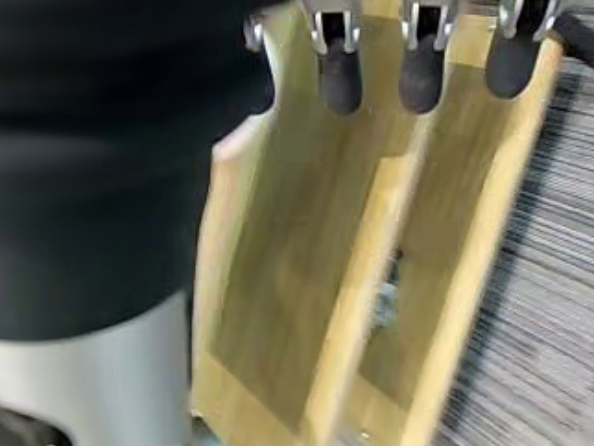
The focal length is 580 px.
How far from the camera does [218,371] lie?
0.677 metres

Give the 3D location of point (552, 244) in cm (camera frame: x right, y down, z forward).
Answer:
(31.2, 2.5, 70.1)

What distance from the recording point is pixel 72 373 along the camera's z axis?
2.49 inches

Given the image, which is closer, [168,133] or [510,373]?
[168,133]

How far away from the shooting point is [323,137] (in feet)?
1.918

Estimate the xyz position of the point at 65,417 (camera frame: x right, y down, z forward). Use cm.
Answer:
(-2.6, 2.2, 6.6)

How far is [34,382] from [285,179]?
56.1 centimetres

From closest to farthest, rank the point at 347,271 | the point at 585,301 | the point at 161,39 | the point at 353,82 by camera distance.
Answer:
the point at 161,39 < the point at 353,82 < the point at 347,271 < the point at 585,301

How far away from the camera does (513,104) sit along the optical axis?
2.102 feet

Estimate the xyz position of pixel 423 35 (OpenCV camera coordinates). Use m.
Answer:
(0.033, -0.049, 0.152)

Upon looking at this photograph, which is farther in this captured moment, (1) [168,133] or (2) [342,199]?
(2) [342,199]

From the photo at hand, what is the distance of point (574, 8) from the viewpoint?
27.93 inches

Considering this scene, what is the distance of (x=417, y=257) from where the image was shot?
0.713 m

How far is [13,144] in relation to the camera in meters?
0.052

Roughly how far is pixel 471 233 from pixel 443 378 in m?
0.177

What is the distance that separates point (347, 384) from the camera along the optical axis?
0.560m

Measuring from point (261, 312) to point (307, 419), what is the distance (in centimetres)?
12.3

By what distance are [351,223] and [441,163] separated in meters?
0.205

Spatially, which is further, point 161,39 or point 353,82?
point 353,82

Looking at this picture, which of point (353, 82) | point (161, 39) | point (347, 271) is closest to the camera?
point (161, 39)

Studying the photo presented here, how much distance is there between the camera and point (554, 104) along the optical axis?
0.717 m

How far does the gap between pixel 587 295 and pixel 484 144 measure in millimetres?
212

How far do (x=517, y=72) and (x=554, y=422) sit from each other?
636 millimetres
